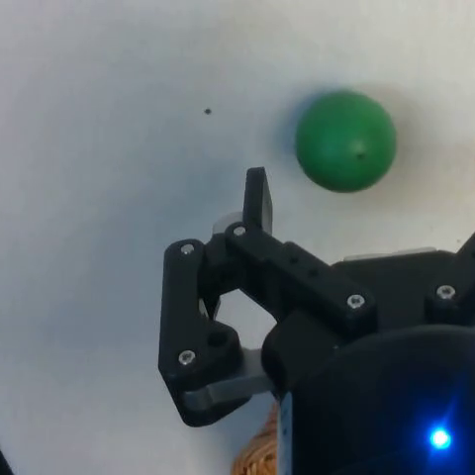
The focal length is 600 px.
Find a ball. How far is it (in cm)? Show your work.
Pixel: (345, 142)
Endpoints: (345, 90), (345, 192)
Span in the image = 192 − 90 = 102 px
Real span ≈ 4.2 cm
Distance = focal length × real span / span in the image = 600 × 4.2 / 102 = 24.7 cm
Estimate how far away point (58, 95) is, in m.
0.270
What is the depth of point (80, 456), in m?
0.449
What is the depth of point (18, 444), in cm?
43.8
